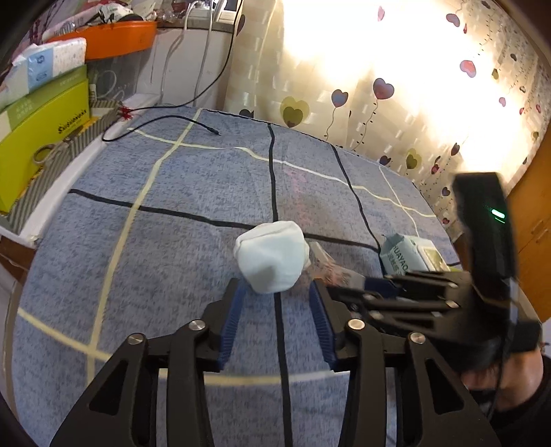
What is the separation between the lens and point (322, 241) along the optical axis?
260mm

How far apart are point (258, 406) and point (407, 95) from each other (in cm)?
72.2

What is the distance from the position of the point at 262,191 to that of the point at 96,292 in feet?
0.762

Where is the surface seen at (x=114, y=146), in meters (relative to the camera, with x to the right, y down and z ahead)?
(-0.244, -0.130, 0.237)

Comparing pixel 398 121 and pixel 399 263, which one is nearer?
pixel 399 263

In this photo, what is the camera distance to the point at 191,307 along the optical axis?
6.38 inches

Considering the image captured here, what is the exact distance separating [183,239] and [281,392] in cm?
17.0

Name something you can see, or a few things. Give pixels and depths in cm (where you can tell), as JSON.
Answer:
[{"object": "blue lined cloth", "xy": [172, 213], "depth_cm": 21.1}, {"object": "black cable", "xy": [172, 117]}, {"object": "pale rolled sock", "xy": [272, 261], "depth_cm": 17.2}, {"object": "yellow-green box", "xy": [38, 138]}, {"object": "heart-print curtain", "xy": [379, 103], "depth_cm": 47.7}, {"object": "orange tub", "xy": [117, 38]}]

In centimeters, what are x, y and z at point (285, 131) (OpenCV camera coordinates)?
(2.6, -21.8, 43.0)

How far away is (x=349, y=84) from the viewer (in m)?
0.400

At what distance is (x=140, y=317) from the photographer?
13.9cm

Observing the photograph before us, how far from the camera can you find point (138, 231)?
18.3 centimetres

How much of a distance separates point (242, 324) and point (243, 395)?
64 millimetres

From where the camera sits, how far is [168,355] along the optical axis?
62 millimetres

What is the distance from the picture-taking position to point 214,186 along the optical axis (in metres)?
0.257

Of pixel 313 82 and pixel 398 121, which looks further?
pixel 398 121

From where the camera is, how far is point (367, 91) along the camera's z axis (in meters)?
0.451
